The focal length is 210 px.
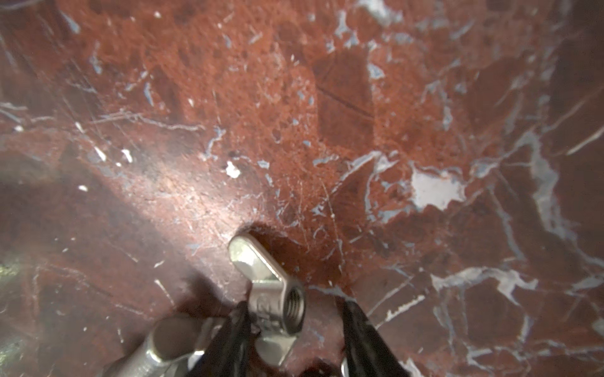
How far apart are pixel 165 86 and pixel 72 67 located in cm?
3.5

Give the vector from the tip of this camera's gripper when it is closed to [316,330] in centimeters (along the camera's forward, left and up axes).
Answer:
(0.4, -1.0, -1.1)

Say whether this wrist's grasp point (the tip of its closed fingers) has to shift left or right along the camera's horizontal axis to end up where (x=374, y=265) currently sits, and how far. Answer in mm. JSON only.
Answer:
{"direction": "right", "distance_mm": 33}

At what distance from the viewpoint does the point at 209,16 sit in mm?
71

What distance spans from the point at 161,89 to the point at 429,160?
102mm

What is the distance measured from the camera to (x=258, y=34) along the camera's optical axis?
72 mm

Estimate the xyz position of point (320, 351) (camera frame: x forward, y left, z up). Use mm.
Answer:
(102, -12, -73)

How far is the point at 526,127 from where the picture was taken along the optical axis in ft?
0.243

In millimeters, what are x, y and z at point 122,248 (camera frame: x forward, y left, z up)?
(95, 77, -25)

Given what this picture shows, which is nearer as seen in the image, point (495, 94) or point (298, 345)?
point (495, 94)

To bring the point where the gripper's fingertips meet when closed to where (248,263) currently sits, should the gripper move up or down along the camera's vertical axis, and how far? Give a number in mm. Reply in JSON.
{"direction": "up", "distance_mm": 23}

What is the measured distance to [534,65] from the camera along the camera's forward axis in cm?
7.0

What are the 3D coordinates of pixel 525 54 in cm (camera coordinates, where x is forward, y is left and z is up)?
(6.9, -7.5, 4.1)

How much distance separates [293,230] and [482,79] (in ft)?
0.273

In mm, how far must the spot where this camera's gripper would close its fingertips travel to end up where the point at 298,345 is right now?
21

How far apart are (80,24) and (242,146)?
6.8 cm

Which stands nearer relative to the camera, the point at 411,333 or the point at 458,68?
the point at 458,68

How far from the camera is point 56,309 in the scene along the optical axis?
0.345 feet

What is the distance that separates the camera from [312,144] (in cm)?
7.9

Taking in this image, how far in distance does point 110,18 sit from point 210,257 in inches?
3.52

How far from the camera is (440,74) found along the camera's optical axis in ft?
0.235

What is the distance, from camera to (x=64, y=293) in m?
0.103

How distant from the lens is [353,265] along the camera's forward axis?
0.091 meters

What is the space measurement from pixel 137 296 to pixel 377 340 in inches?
4.19
